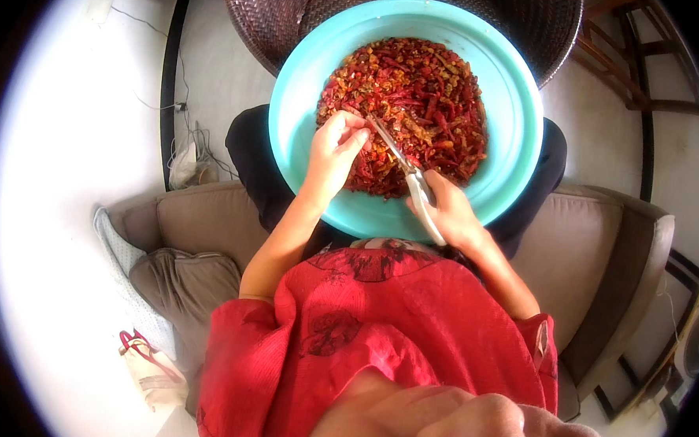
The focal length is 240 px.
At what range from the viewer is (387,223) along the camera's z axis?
1.362ft

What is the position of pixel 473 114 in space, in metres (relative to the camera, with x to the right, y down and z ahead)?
(0.204, -0.174, 0.338)

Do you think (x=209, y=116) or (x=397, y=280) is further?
(x=209, y=116)

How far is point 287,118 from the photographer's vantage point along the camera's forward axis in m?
0.28

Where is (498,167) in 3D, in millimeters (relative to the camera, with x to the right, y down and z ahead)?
(233, -81, 323)

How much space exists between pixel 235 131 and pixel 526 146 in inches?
18.46

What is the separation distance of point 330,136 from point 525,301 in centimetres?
39.5

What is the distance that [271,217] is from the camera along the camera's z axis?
427 millimetres

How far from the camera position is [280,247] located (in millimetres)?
340

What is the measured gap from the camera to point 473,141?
0.36m

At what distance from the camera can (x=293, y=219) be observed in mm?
321

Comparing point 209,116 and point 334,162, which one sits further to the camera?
point 209,116

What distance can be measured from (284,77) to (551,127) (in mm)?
428

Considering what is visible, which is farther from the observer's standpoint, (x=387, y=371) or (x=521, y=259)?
(x=521, y=259)

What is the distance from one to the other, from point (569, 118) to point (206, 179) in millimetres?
1532

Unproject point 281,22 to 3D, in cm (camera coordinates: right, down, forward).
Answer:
(-13.7, -37.8, 34.1)

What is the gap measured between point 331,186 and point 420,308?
0.18 meters

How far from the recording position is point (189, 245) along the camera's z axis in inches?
24.14

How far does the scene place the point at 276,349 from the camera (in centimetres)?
19.0

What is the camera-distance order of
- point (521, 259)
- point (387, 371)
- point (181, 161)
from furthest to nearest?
1. point (181, 161)
2. point (521, 259)
3. point (387, 371)

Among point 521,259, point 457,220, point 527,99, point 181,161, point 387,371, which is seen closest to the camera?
point 387,371

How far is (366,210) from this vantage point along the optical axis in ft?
1.38

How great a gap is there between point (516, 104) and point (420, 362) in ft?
1.09
